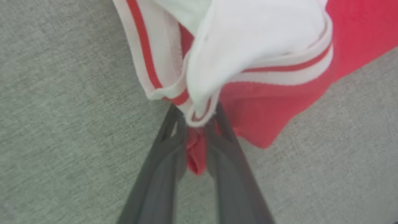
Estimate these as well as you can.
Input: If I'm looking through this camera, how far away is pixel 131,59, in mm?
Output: 111 millimetres
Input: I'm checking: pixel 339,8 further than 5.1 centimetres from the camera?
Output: yes
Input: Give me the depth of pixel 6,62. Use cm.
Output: 10.3 centimetres
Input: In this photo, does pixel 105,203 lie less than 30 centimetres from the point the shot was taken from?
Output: yes
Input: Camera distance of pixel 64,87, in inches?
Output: 4.3 inches
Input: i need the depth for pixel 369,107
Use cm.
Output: 14.5 centimetres
